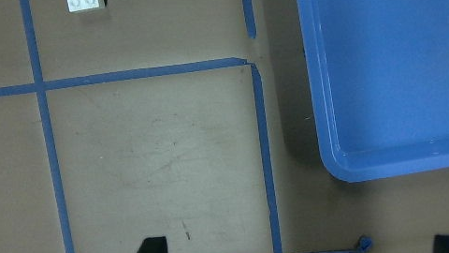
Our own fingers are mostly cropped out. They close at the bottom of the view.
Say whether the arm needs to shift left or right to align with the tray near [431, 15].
Right, as far as I can tell.

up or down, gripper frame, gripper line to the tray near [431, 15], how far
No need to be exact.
10 centimeters up in the tool frame.

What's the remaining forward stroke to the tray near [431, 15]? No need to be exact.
About 34 centimeters, forward only.

